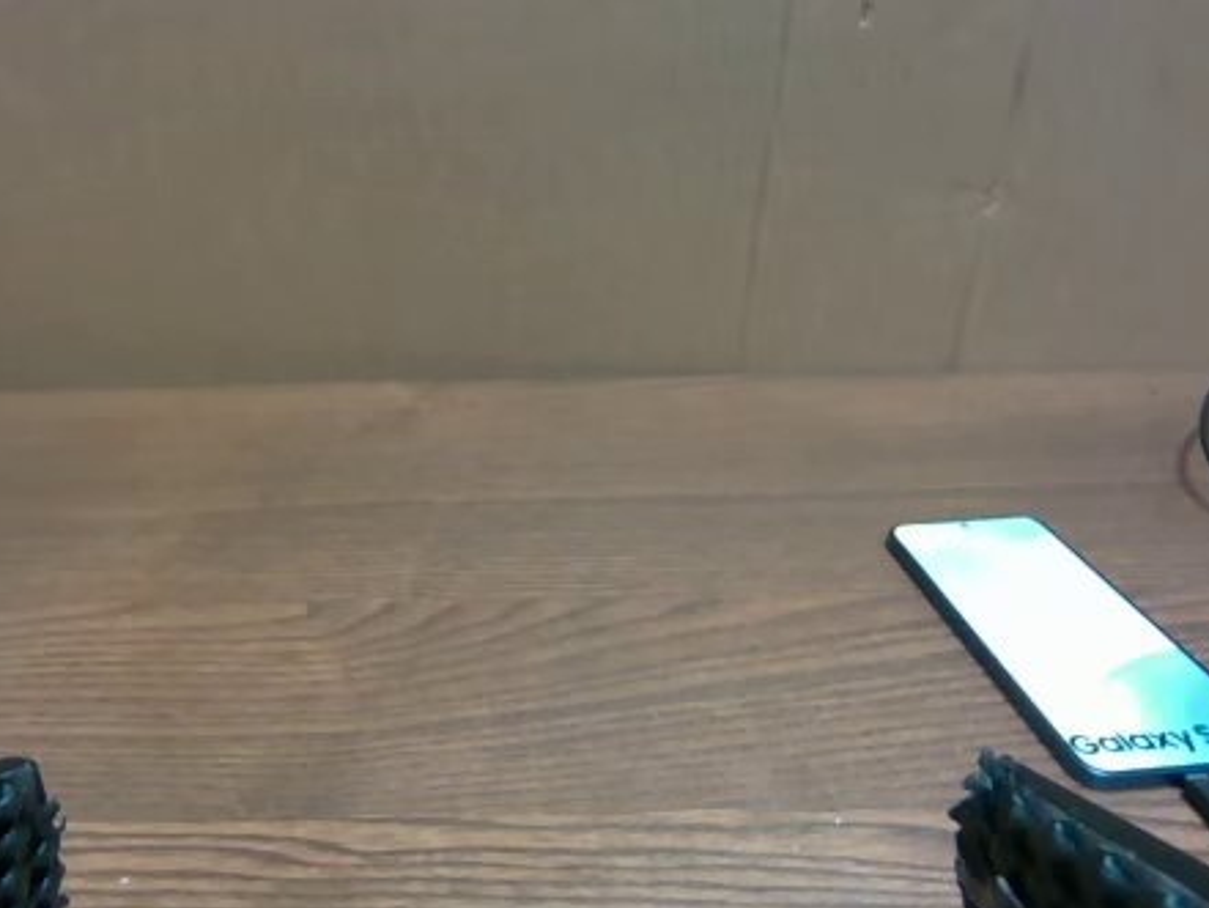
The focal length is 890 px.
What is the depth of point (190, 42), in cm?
52.4
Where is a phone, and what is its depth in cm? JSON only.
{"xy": [1130, 711], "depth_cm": 32.0}
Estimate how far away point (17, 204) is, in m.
0.582
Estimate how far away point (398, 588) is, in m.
0.413
